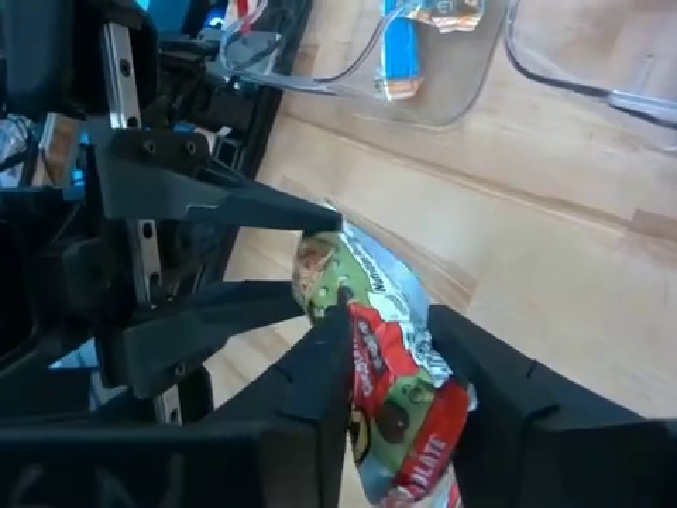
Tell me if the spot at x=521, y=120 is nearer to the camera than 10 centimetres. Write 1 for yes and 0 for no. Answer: 0
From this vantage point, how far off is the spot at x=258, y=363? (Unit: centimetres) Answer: Roughly 44.6 centimetres from the viewpoint.
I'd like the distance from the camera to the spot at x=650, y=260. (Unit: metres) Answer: The depth is 0.218 metres.
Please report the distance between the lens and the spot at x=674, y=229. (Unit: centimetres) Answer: Somewhere near 21.2 centimetres.
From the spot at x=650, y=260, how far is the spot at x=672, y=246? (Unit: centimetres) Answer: Estimated: 1.1 centimetres.
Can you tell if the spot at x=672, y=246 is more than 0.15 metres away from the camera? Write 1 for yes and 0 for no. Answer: 1
